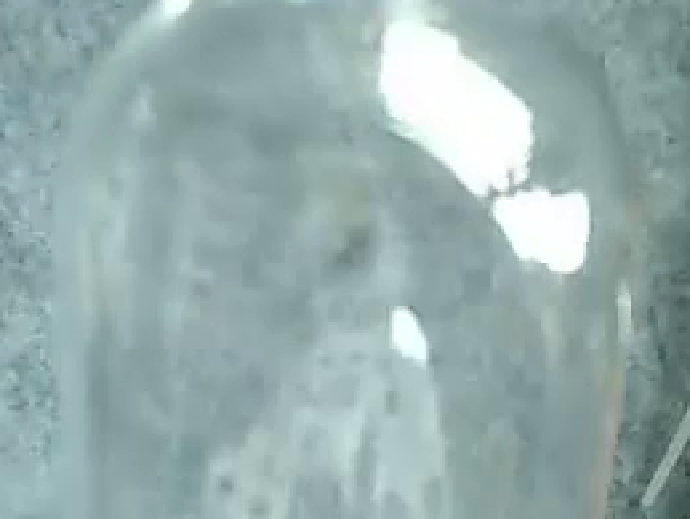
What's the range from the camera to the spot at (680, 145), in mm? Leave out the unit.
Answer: 299
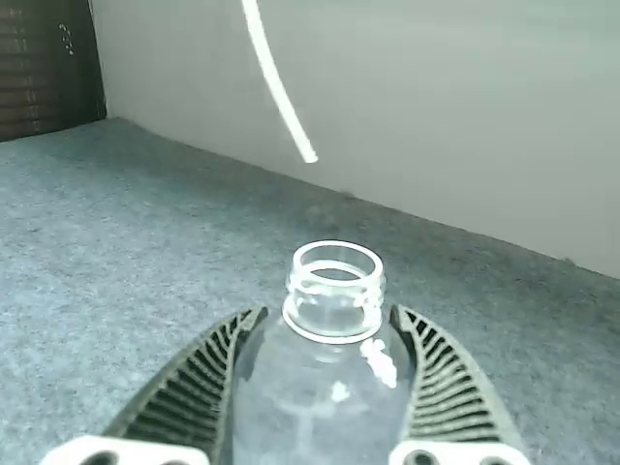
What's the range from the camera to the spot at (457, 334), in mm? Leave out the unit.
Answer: 331
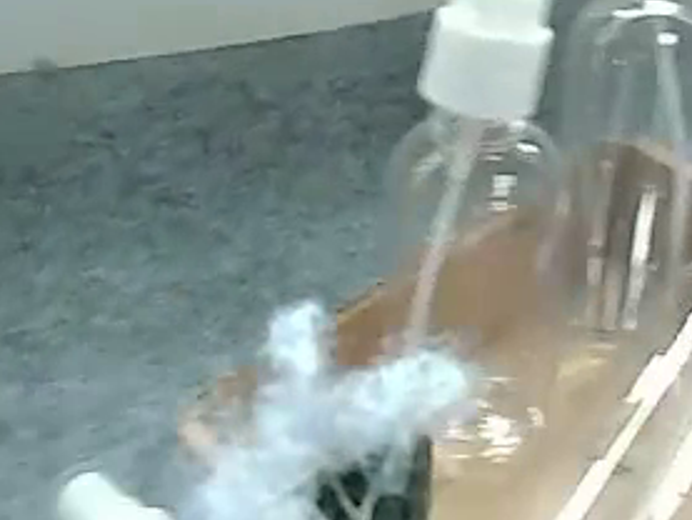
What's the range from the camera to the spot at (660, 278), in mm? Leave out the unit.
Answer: 283
